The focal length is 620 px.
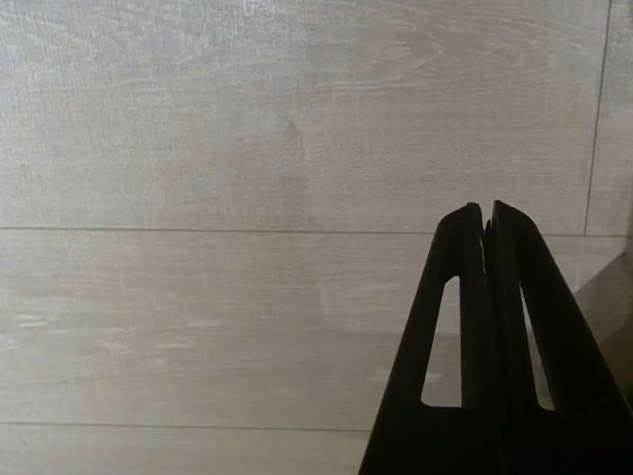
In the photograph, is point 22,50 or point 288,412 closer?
point 22,50

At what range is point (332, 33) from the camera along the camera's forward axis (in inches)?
17.16

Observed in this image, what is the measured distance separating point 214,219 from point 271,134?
0.085 metres

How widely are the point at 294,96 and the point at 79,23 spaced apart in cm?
15.3

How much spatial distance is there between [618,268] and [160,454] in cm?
44.9

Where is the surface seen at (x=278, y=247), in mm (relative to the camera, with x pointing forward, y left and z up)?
(507, 27, -7)

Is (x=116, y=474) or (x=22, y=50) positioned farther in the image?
(x=116, y=474)

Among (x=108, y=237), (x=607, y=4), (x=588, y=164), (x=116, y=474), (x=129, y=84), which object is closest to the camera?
(x=607, y=4)

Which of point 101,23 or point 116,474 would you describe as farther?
point 116,474

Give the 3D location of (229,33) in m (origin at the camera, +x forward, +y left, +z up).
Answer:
(0.450, 0.057, 0.140)

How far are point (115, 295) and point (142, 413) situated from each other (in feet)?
0.400

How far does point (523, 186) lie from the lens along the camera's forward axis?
0.450m

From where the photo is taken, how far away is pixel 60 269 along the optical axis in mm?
555

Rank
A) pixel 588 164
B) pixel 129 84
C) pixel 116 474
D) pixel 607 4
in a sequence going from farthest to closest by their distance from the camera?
pixel 116 474
pixel 129 84
pixel 588 164
pixel 607 4

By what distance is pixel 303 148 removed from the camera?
47.2 cm

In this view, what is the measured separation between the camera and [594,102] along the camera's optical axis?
417mm

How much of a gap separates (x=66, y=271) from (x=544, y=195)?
0.389 m

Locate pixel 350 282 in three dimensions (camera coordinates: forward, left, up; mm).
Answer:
(507, -30, -35)

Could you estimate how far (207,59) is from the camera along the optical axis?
46.0 centimetres

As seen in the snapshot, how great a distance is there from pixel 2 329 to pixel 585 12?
1.764ft

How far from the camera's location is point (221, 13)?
0.446 m

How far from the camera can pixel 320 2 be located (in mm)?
429

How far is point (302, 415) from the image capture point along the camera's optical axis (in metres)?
0.570
